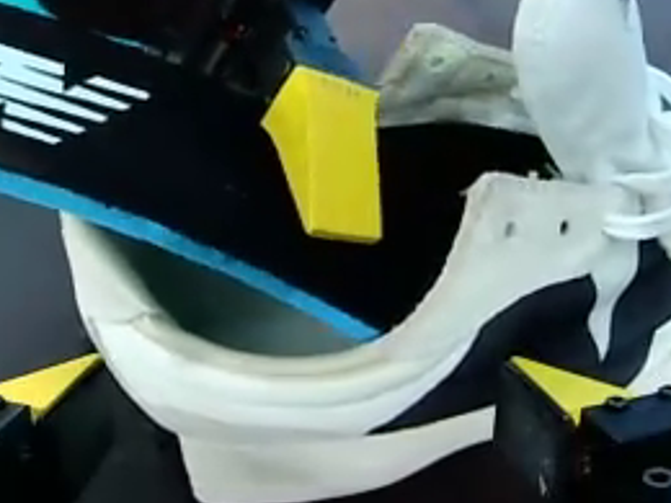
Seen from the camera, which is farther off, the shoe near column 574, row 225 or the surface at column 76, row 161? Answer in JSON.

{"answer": "shoe near column 574, row 225"}

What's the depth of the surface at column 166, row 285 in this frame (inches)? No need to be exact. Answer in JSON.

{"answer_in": 5}

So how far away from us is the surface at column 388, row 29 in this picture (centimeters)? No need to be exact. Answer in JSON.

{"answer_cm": 41}

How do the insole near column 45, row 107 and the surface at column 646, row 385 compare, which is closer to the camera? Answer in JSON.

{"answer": "insole near column 45, row 107"}

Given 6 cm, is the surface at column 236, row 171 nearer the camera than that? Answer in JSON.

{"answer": false}

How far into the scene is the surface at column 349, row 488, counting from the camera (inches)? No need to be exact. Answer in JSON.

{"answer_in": 7}

